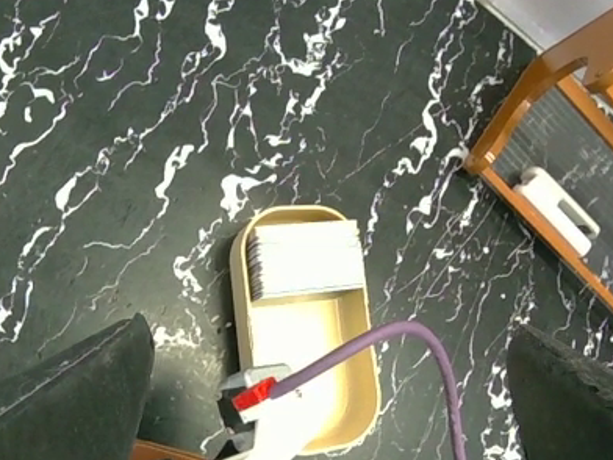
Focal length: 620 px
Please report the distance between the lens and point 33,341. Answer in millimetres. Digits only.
432
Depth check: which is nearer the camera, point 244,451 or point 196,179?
point 244,451
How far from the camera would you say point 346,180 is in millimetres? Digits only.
559
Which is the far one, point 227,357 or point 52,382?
point 227,357
